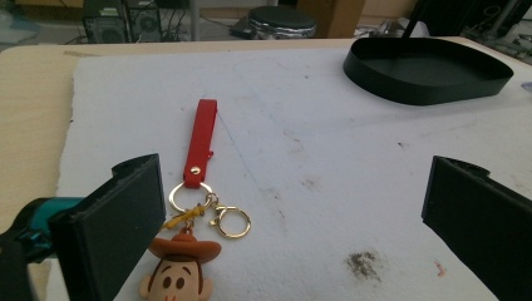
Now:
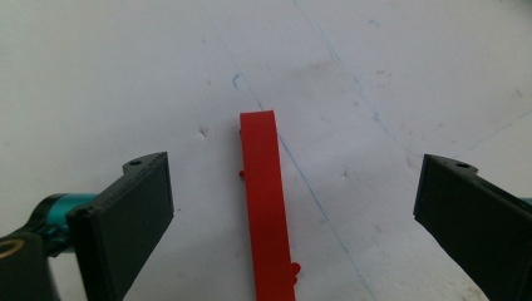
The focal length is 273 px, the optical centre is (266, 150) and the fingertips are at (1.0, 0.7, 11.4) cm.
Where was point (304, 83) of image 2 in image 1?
[237, 101]
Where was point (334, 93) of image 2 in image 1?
[251, 106]
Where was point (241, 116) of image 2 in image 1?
[200, 100]
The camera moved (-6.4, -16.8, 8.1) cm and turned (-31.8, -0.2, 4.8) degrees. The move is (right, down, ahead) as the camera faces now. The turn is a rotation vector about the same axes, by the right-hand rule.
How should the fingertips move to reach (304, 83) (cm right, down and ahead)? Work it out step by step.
Same point in image 1: (237, 101)
Lens distortion: small
Corrected for the turn = (237, 101) rotated by (31.8, 0.2, -4.8) degrees = (216, -91)
Disparity in y = -91 - 83 = -174 px
Pixels from centre = -91 - 150 = -241 px
Depth = (focal length · move down - pixels from centre · move ahead) / disparity = (273 · (-16.8) - (-241) · 8.1) / (-174) = (-4586.4 - (-1952.1)) / (-174) = -2634.3 / (-174) = 15.1 cm
Right of the camera = (x - centre x) · depth / focal length = (304 - 266) · 15.1 / 273 = 2.1 cm
Down from the camera = (y - centre y) · depth / focal length = (83 - 150) · 15.1 / 273 = -3.7 cm
Offset = (right, down, depth) - fingertips = (2.1, -3.7, 15.1) - (1.0, 0.7, 11.4) = (1.1, -4.4, 3.7) cm
Would closing now pinch that exact spot? no
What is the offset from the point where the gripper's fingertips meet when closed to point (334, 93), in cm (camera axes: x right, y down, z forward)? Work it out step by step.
Same point in image 1: (251, 106)
Lens distortion: small
Corrected for the turn = (251, 106) rotated by (31.8, 0.2, -4.8) degrees = (235, -85)
Disparity in y = -85 - 93 = -178 px
Pixels from centre = -85 - 150 = -235 px
Depth = (focal length · move down - pixels from centre · move ahead) / disparity = (273 · (-16.8) - (-235) · 8.1) / (-178) = (-4586.4 - (-1903.5)) / (-178) = -2682.9 / (-178) = 15.1 cm
Right of the camera = (x - centre x) · depth / focal length = (334 - 266) · 15.1 / 273 = 3.8 cm
Down from the camera = (y - centre y) · depth / focal length = (93 - 150) · 15.1 / 273 = -3.2 cm
Offset = (right, down, depth) - fingertips = (3.8, -3.2, 15.1) - (1.0, 0.7, 11.4) = (2.8, -3.9, 3.7) cm
Would closing now pinch that exact spot? no
